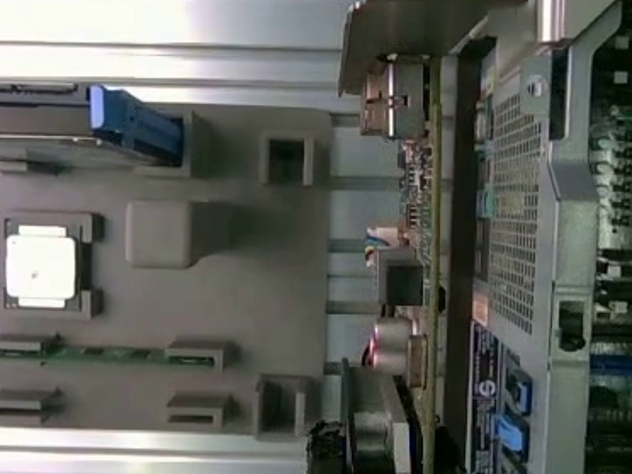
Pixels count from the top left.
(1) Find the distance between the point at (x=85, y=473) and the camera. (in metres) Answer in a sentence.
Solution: The point at (x=85, y=473) is at a depth of 0.442 m.
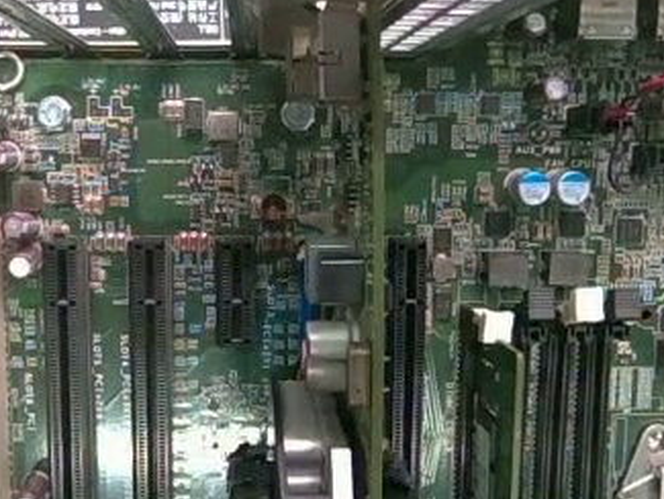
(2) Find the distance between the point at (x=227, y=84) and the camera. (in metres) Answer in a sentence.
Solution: The point at (x=227, y=84) is at a depth of 0.190 m.
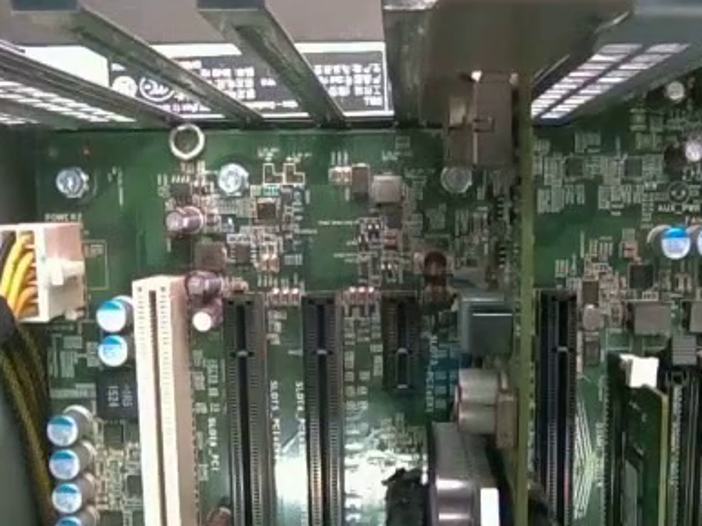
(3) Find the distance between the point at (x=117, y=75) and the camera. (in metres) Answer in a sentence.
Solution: The point at (x=117, y=75) is at a depth of 0.125 m.
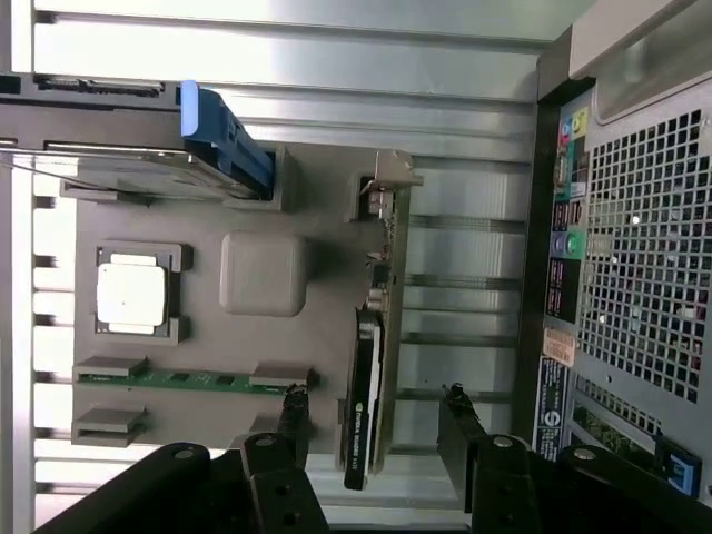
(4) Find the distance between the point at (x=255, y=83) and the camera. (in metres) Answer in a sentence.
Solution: The point at (x=255, y=83) is at a depth of 0.288 m.
